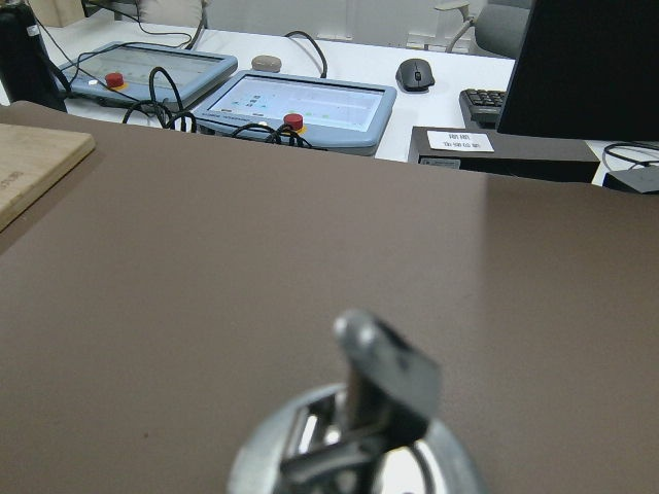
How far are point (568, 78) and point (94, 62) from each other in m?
0.83

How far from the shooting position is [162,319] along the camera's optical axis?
0.33 metres

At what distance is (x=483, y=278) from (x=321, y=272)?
0.13 meters

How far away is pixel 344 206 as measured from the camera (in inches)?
17.45

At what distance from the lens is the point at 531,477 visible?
25.8cm

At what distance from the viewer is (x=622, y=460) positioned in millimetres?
266

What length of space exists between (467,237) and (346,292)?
5.04 inches

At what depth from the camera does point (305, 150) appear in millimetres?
519

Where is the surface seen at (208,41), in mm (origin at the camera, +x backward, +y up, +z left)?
(-1094, 469, 281)

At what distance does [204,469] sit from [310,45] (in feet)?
3.32

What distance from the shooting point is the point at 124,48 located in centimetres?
96.3

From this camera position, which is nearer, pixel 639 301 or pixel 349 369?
pixel 349 369

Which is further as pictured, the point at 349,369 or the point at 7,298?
the point at 7,298

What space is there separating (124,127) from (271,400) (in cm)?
40.2

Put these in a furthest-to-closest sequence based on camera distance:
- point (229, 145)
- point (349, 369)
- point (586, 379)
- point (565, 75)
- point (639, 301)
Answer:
1. point (229, 145)
2. point (565, 75)
3. point (639, 301)
4. point (586, 379)
5. point (349, 369)

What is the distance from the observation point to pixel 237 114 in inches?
29.57

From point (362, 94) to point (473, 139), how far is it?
26.1 cm

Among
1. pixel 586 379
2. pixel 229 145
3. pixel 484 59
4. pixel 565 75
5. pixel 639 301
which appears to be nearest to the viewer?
pixel 586 379

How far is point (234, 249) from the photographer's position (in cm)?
39.2

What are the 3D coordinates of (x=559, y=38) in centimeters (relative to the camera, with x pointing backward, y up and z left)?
(-44.2, 19.3, -21.3)

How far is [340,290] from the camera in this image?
14.18 inches

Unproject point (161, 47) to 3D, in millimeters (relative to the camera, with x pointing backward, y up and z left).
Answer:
(-961, 400, 343)

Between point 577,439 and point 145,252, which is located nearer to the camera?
point 577,439
